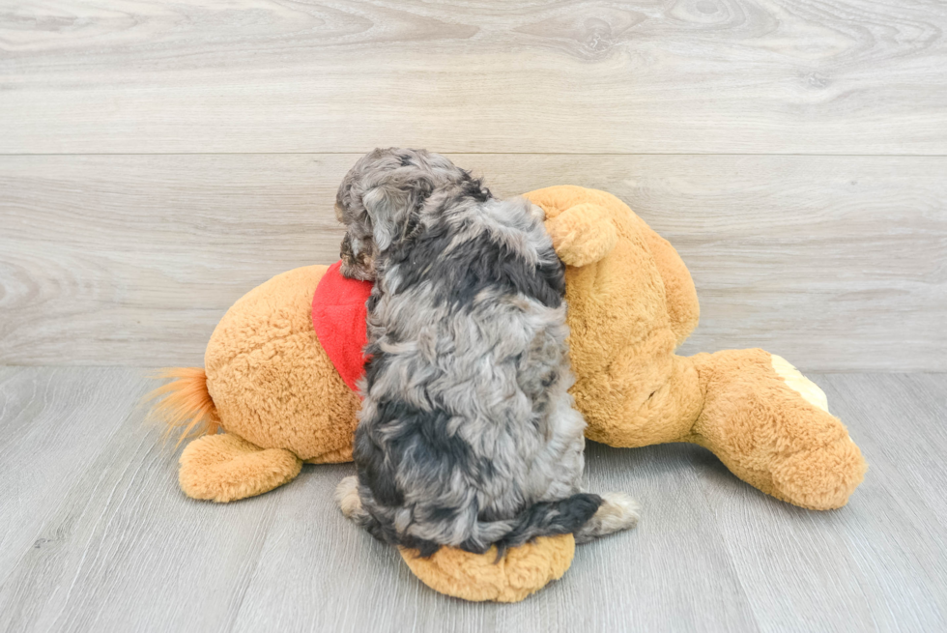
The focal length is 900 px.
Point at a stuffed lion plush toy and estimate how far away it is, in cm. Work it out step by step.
Pixel: (612, 365)
Edges: (153, 394), (819, 389)
Apparent size = sqrt((819 - 153)^2 + (394 - 389)^2) = 666 px
Physical size: about 50.9 cm
Distance = focal length * physical size / apparent size = 900 * 50.9 / 666 = 68.8 cm
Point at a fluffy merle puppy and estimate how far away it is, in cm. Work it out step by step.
Pixel: (461, 366)
Edges: (415, 152), (502, 549)
Apparent size = sqrt((502 - 415)^2 + (549 - 152)^2) = 406 px
Physical size: about 26.3 cm
Distance = focal length * physical size / apparent size = 900 * 26.3 / 406 = 58.3 cm
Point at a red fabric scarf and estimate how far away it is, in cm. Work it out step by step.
Pixel: (342, 322)
Edges: (334, 263), (353, 390)
Apparent size = sqrt((353 - 334)^2 + (390 - 263)^2) = 128 px
Physical size: about 9.6 cm
Distance = focal length * physical size / apparent size = 900 * 9.6 / 128 = 67.5 cm
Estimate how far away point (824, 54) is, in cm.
75.0
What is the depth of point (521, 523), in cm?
58.5
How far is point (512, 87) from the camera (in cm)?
75.9
